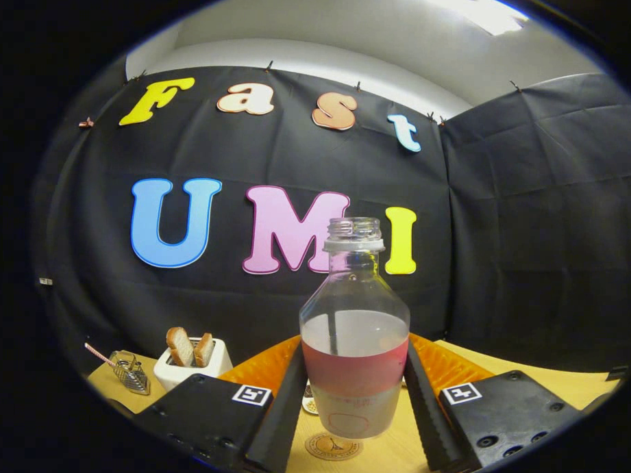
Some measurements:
The distance between the camera and the bottle at <353, 343> comes out to 9.5 centimetres.
The depth of point <267, 285> is 61.3 centimetres.
Point <473, 330> lies at roughly 75.7 centimetres from the camera.
